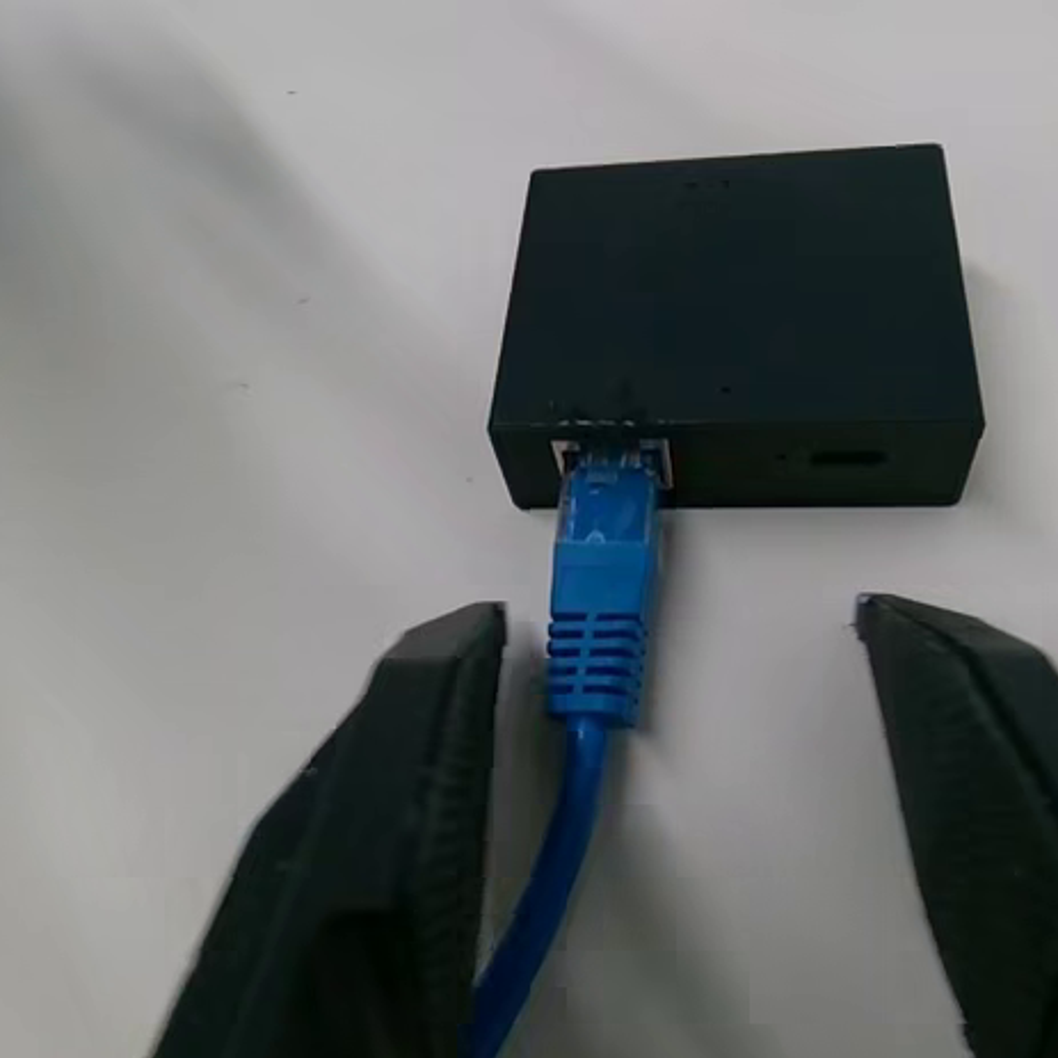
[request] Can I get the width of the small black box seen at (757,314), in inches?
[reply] Approx. 2.1 in.
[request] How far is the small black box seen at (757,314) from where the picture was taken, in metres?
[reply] Approx. 0.107 m.
